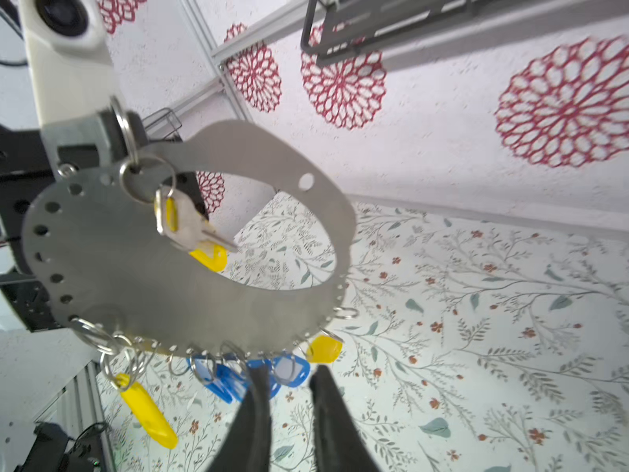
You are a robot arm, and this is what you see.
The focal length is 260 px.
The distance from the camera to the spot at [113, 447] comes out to 465 mm.
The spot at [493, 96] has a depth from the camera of 433 mm.
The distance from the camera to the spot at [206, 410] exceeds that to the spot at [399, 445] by 115 mm.
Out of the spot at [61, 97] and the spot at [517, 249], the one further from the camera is the spot at [517, 249].
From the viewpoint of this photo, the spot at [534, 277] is 421 mm away.
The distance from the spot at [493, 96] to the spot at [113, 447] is 865 mm.
